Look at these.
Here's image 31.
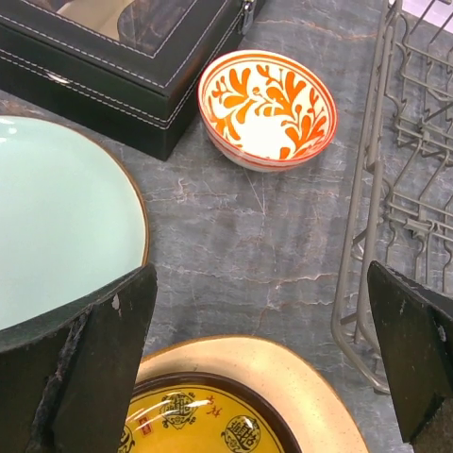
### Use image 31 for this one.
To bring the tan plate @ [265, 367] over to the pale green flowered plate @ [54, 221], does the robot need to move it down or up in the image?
Up

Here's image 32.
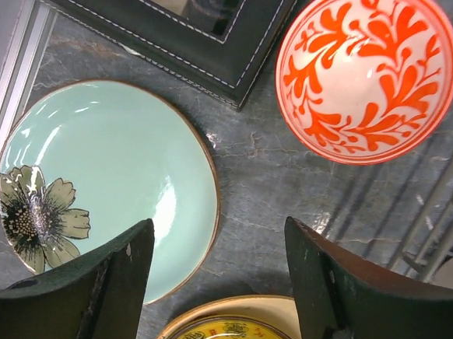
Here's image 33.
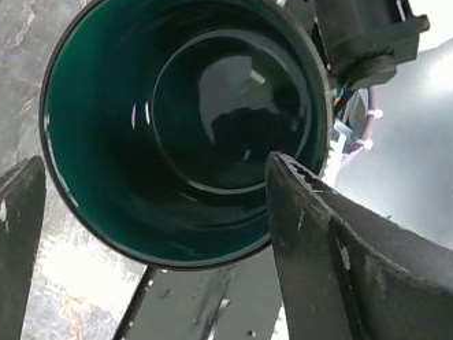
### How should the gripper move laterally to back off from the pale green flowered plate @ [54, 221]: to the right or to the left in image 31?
Right

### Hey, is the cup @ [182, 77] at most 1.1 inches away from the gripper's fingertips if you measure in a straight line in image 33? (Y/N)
N

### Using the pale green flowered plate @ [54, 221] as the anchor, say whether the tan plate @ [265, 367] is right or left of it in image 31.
Right

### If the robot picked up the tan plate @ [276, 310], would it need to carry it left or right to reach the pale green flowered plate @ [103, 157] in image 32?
Left

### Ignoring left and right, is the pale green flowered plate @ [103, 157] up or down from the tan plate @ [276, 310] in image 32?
Up

